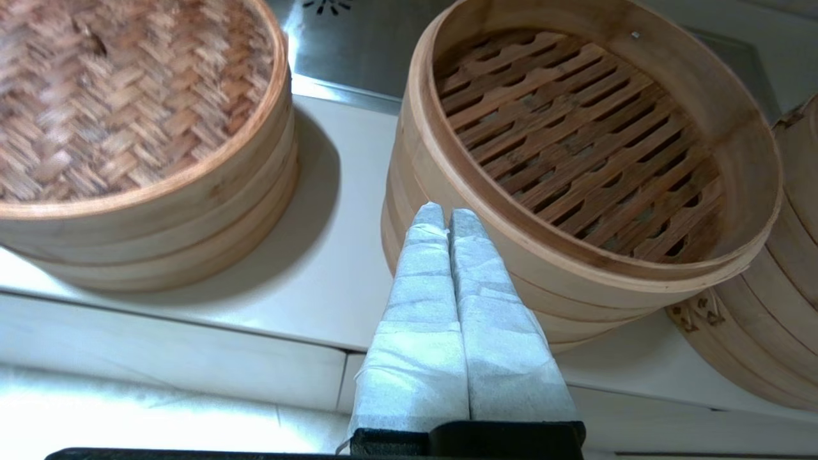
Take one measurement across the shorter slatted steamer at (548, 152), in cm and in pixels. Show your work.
Physical span ≈ 23.9 cm
Edges: (406, 85), (757, 252)
Apparent span = √((757 - 406)² + (252 - 85)²) = 389 px
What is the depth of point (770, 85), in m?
0.72
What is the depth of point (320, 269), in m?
0.41
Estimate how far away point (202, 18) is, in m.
0.33
